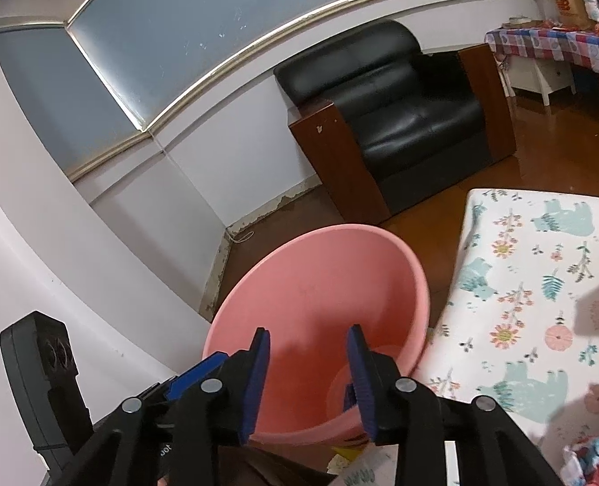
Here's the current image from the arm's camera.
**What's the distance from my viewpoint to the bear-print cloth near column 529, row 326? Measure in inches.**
5.3in.

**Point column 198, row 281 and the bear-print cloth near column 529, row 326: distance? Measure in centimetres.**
146.5cm.

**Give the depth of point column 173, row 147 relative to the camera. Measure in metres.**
1.575m.

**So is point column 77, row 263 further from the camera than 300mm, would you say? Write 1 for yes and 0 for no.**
1

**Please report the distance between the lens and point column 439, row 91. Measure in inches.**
39.9in.

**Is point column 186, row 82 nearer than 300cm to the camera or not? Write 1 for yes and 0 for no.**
1

